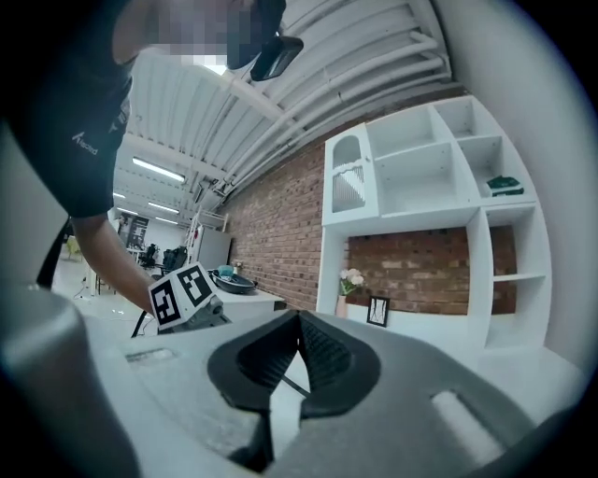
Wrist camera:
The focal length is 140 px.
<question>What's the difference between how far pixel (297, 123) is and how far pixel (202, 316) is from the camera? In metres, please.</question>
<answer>~1.19 m.</answer>
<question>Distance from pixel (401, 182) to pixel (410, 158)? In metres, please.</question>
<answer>~0.20 m.</answer>
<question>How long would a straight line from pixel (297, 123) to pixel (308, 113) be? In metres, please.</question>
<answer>~0.19 m.</answer>
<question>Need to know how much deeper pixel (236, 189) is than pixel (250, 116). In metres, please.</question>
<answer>~1.40 m.</answer>
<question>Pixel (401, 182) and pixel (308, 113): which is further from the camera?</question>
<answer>Pixel (308, 113).</answer>
